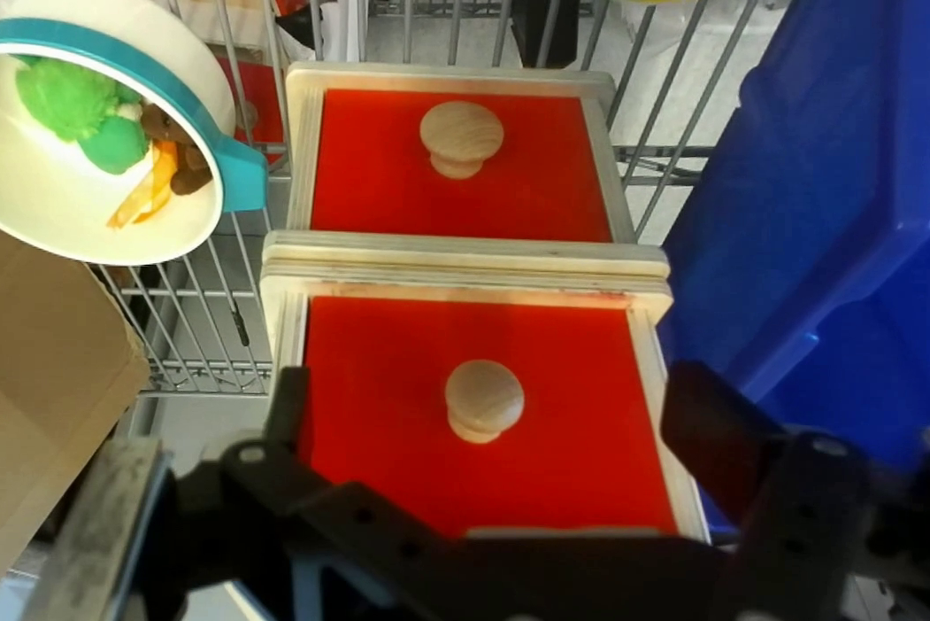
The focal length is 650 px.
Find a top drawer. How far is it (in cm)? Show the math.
Position in the image: (541, 193)
Edges: (292, 147), (614, 157)
Span in the image = √((614 − 292)² + (157 − 147)²) = 322 px
True span ≈ 13.3 cm
Depth = focal length × true span / span in the image = 650 × 13.3 / 322 = 26.8 cm
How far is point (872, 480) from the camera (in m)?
0.11
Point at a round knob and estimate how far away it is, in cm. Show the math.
Position in the image: (482, 386)
Edges: (484, 360), (484, 442)
Span in the image = 442 − 360 = 82 px
True span ≈ 2.5 cm
Depth = focal length × true span / span in the image = 650 × 2.5 / 82 = 19.8 cm
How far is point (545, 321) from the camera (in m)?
0.23
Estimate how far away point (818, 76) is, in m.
0.23
